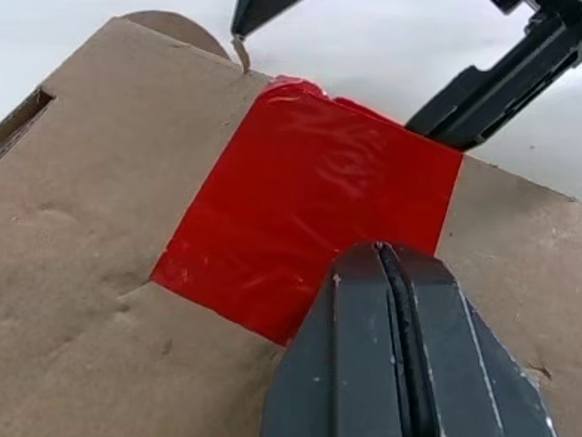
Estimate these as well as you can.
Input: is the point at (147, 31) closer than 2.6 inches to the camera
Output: No.
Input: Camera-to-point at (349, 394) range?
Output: From where the picture was taken, the point at (349, 394) is about 2.4 inches away.
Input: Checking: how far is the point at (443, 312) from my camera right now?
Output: In this image, the depth of the point at (443, 312) is roughly 2.8 inches.
